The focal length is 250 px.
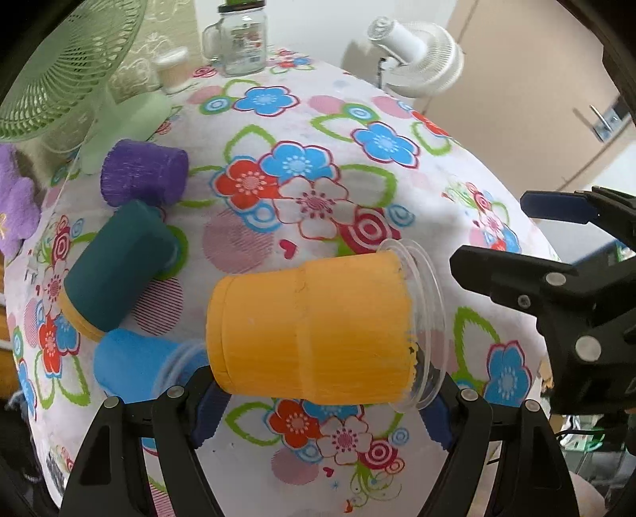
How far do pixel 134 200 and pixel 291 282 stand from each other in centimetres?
16.1

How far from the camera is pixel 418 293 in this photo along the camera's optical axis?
0.08 m

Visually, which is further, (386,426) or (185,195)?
(185,195)

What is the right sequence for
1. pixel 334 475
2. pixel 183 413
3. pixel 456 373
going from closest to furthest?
1. pixel 183 413
2. pixel 334 475
3. pixel 456 373

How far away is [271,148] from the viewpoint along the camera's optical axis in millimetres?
231

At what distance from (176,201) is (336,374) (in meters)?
0.21

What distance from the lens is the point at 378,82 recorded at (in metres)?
0.52

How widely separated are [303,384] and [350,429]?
0.381 ft

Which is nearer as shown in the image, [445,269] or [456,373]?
[456,373]

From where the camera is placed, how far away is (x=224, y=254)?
190 mm

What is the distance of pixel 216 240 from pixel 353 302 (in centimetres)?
15.8

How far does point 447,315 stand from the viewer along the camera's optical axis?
194 millimetres

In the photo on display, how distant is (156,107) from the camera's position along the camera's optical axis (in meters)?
0.23

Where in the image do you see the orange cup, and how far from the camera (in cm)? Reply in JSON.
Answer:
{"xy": [313, 330], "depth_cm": 7.5}

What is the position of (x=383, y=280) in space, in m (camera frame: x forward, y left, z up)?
(0.080, -0.021, -0.001)

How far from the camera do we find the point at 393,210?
0.22 meters

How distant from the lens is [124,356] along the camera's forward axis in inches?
4.11

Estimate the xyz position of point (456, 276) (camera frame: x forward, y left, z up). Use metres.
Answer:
(0.092, -0.057, 0.000)
